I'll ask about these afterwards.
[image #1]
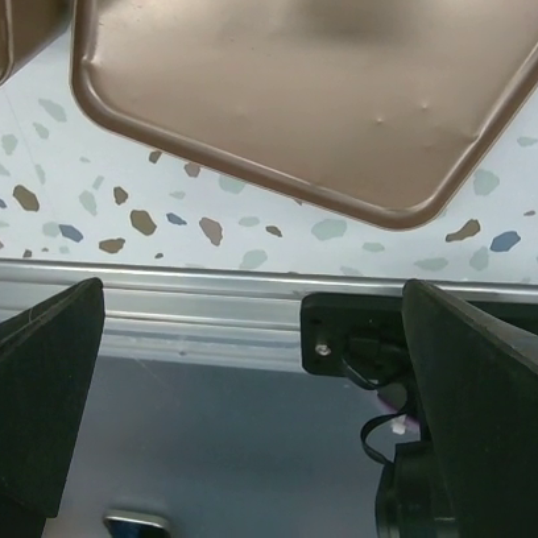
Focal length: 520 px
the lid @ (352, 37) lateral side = right
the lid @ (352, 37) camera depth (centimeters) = 21.6
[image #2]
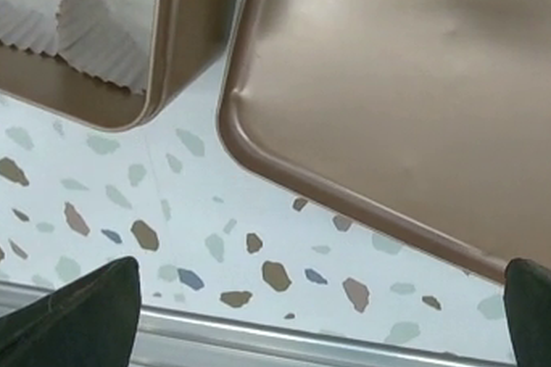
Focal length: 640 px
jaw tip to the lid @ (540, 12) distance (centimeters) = 12.4
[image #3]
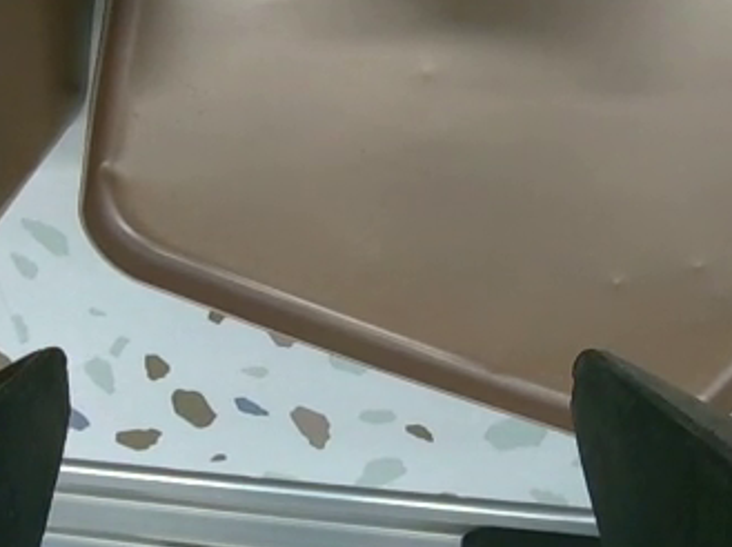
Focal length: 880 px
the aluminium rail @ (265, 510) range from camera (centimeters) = 32.6
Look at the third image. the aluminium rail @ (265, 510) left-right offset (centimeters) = left 2.1
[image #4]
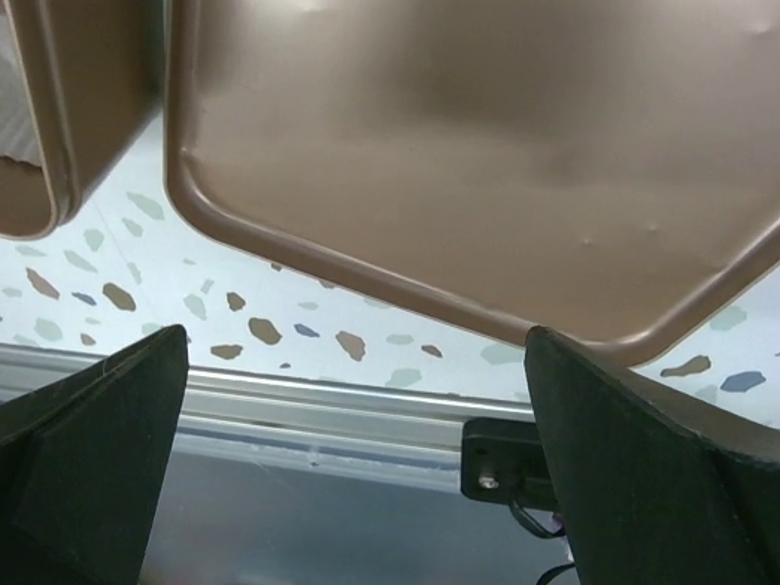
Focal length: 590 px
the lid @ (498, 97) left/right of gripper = right
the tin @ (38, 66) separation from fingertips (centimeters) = 9.4
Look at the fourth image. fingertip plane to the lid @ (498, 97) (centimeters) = 6.1
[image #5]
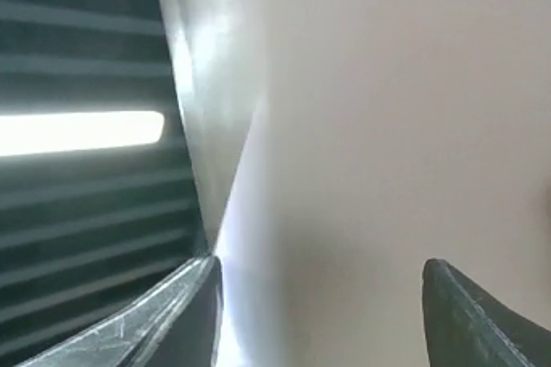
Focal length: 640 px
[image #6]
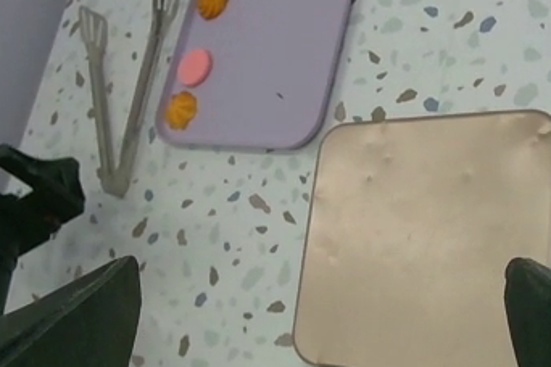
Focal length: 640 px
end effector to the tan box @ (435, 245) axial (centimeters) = 16.4
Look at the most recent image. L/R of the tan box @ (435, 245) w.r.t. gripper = right
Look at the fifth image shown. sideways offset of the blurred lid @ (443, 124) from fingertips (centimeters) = right 3.4
